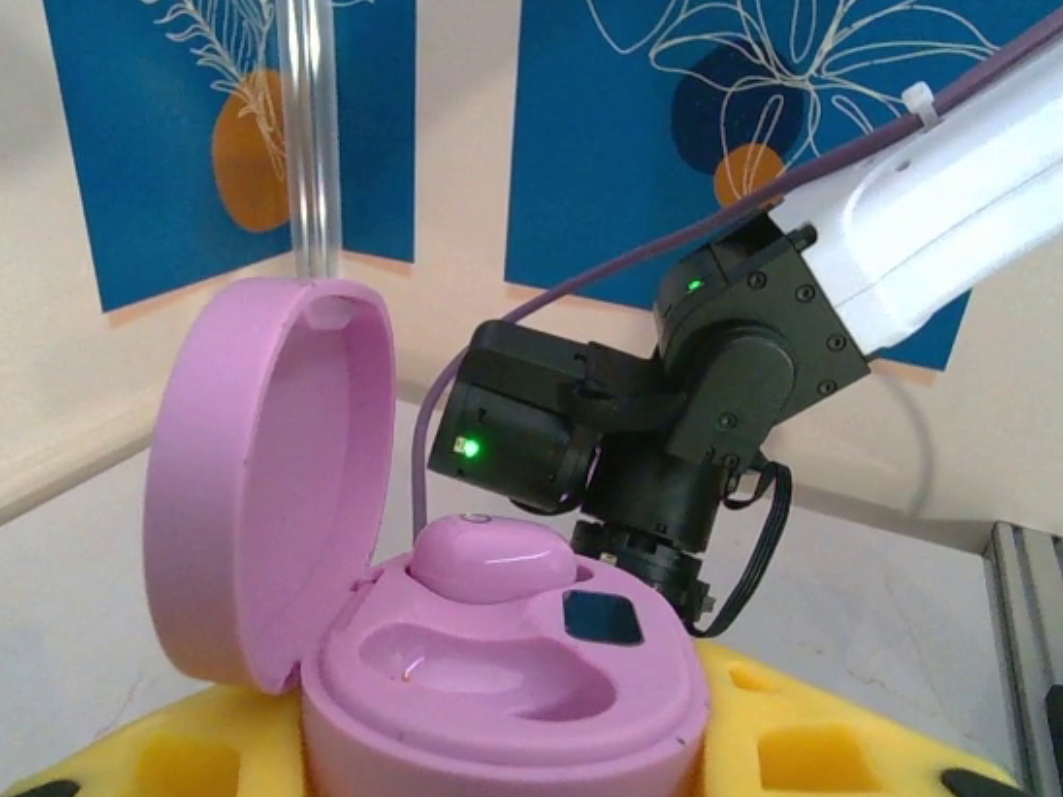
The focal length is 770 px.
how long the pink earbud is?
2.0cm.
What's the camera depth reading for the lid?
(A) 8.1cm
(B) 1.4cm
(C) 4.5cm
(D) 2.5cm
(A)
